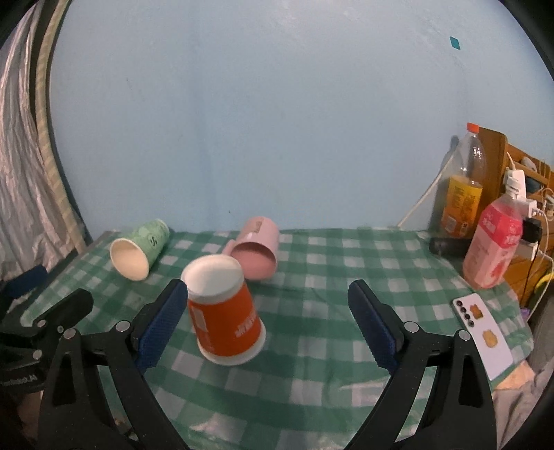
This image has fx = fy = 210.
distance camera point [270, 146]
Answer in centimeters. Tell me briefly.

Approximately 37.8 cm.

distance camera point [247, 268]
Answer in centimeters. Tell me briefly.

Approximately 34.0 cm.

distance camera point [304, 397]
Answer in centimeters. Tell me briefly.

Approximately 16.2 cm.

distance camera point [229, 150]
Answer in centimeters. Tell me briefly.

Approximately 38.8 cm.

distance camera point [251, 281]
Answer in centimeters. Tell me briefly.

Approximately 32.5 cm.

distance camera point [228, 273]
Answer in centimeters. Tell me briefly.

Approximately 18.6 cm.

